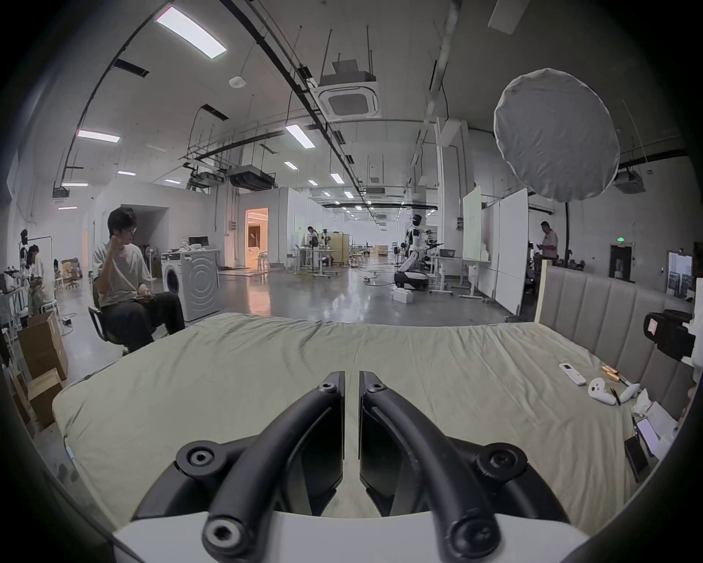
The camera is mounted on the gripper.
- How far off is the surface at [264, 112] from whoever took this picture? No need to be exact. Use a full sentence.
- Relative to the camera, the surface at [264, 112] sits at a depth of 4.0 m.
- Depth estimate for the surface at [246, 316], please. No need to be exact. Use a full sentence.
- Seen from the camera, the surface at [246, 316] lies at a depth of 1.1 m.
- Give me the range from the camera to the surface at [395, 330]. No need to be exact. Use a full sentence.
- As far as I can tell, the surface at [395, 330] is 1.0 m from the camera.
- Camera distance of the surface at [475, 144]? No need to be exact. Use a full sentence.
- Along the camera's viewing axis, the surface at [475, 144] is 5.2 m out.
